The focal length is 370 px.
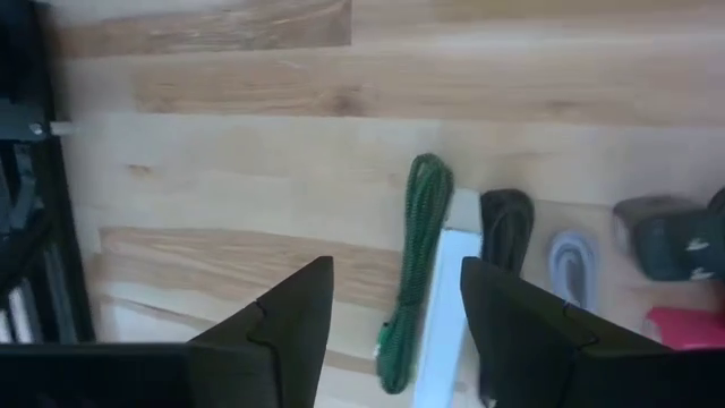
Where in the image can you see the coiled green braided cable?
(415, 266)

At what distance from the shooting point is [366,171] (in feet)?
0.804

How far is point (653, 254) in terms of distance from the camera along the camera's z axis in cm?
16.5

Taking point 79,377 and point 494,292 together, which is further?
point 494,292

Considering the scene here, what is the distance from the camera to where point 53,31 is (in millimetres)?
311

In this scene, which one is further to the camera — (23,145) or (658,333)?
(23,145)

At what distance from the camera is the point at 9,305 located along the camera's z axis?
40.2cm

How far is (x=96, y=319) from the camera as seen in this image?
384 millimetres

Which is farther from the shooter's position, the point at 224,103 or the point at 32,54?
the point at 32,54

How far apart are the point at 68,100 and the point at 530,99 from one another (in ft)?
1.242

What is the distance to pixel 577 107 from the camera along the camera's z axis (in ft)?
0.645

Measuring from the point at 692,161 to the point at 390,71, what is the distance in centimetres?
16.8

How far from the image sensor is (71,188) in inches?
13.77

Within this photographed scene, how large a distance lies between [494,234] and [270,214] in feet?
0.530

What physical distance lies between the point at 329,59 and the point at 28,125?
0.275m

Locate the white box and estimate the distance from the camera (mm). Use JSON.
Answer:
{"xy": [445, 312], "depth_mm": 159}

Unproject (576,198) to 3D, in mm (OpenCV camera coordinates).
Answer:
(120, -4, 206)

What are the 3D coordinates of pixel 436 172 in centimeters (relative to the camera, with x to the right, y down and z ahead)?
(4.3, -2.0, 21.8)

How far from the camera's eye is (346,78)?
23.6 cm
